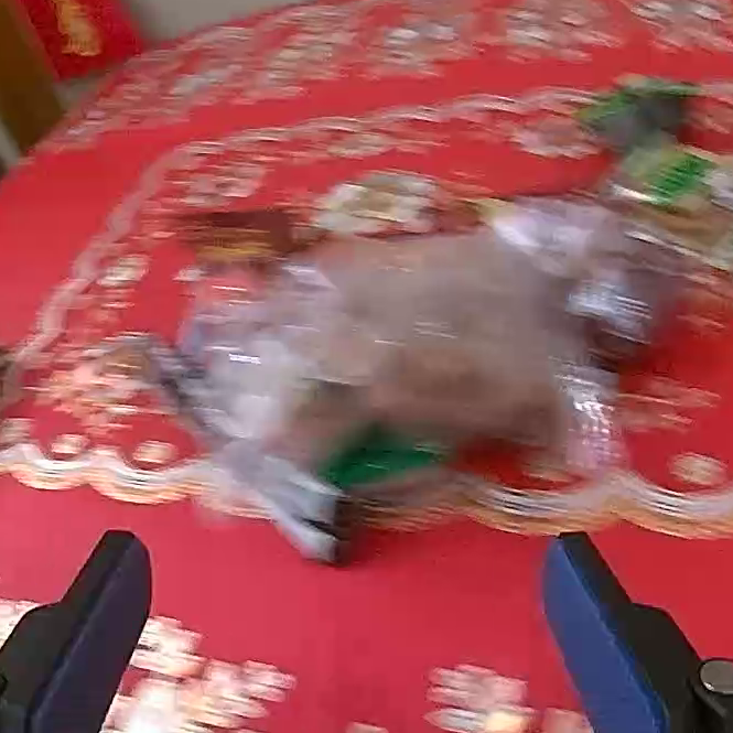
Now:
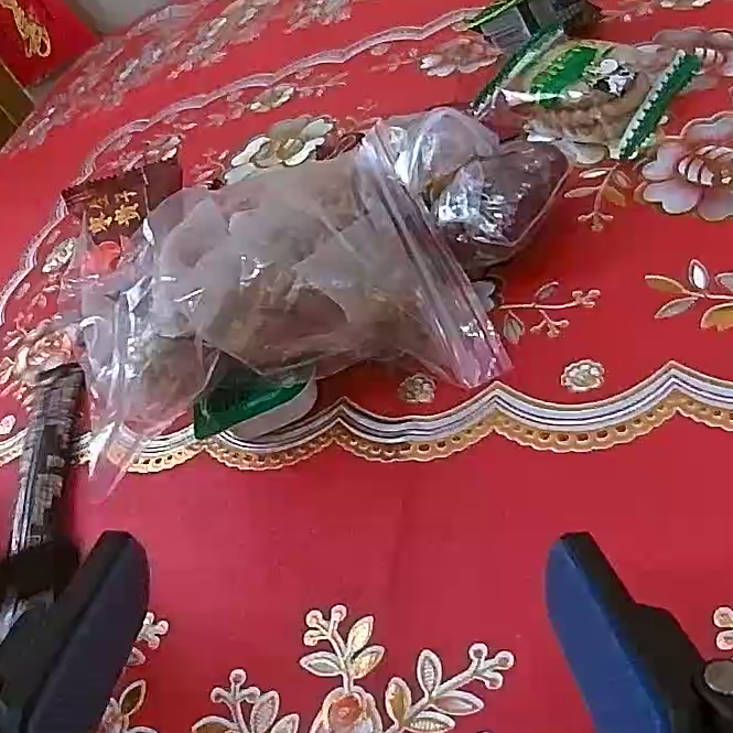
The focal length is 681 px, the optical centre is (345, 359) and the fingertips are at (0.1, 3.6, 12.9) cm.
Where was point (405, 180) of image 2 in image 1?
[552, 267]
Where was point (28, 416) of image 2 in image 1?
[96, 438]
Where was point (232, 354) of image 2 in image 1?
[386, 415]
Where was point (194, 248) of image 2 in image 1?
[361, 304]
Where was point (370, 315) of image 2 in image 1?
[519, 394]
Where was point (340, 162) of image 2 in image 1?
[487, 238]
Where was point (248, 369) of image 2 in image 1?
[395, 431]
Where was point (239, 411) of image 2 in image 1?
[379, 471]
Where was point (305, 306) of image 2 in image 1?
[461, 378]
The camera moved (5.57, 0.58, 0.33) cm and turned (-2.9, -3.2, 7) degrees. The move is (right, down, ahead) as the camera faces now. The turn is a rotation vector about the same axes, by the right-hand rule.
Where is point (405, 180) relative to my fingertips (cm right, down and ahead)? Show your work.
Match in image 1: (552, 267)
Lens distortion: small
Corrected for the turn = (552, 267) rotated by (2.9, 3.2, -7) degrees = (581, 202)
Parallax in x = 581 - 405 = 176 px
Pixels from centre = 581 - 345 = 236 px
Depth = (focal length * move right - pixels from centre * move ahead) / parallax = (681 * 5.57 - 236 * 0.33) / 176 = (3793.17 - 77.88) / 176 = 3715.29 / 176 = 21.1 cm
Right of the camera: about 1.9 cm
Down from the camera: about -5.7 cm
From the fingertips = (right, down, depth) - fingertips = (1.9, -5.7, 21.1) - (0.1, 3.6, 12.9) = (1.8, -9.3, 8.2) cm
Between the fingers? no
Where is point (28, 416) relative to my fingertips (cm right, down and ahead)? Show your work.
Match in image 1: (96, 438)
Lens distortion: too large to triangulate
Estimated depth: about 28.4 cm
Right of the camera: about -14.4 cm
Down from the camera: about 2.5 cm
From the fingertips = (right, down, depth) - fingertips = (-14.4, 2.5, 28.4) - (0.1, 3.6, 12.9) = (-14.5, -1.1, 15.5) cm
Between the fingers? no
